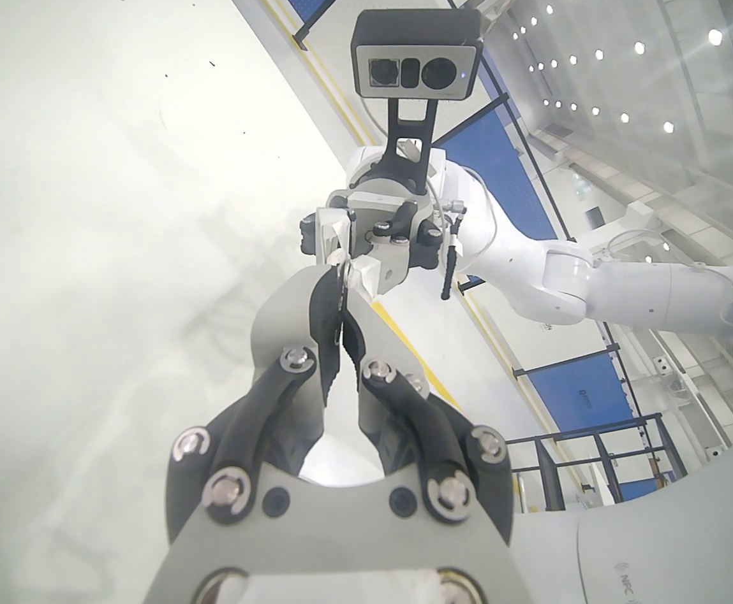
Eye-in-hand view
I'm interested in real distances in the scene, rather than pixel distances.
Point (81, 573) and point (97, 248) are 19 centimetres apart.
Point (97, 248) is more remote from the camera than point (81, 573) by 6 centimetres.
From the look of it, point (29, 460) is 13 centimetres from the camera.
